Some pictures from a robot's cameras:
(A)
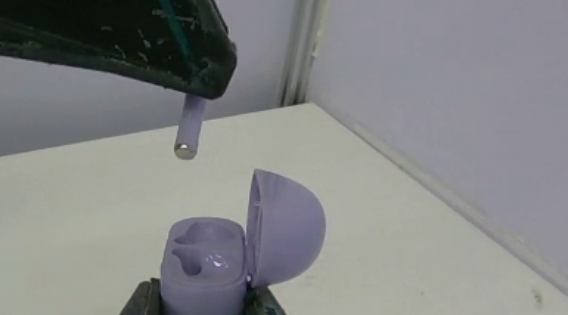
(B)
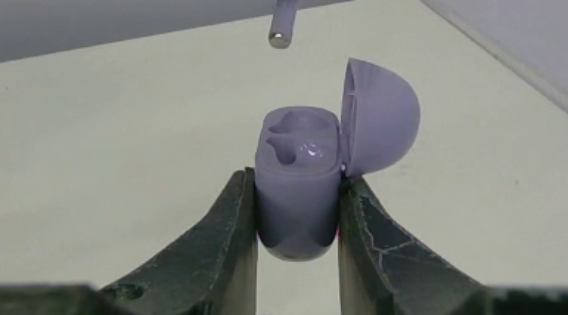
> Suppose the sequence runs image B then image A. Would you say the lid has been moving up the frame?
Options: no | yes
no
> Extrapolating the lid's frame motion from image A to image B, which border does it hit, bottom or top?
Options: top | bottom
top
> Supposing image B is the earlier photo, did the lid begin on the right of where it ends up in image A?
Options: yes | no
yes
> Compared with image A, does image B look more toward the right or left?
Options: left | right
left
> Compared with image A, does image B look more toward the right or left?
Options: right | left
left
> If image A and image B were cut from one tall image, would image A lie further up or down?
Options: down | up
up
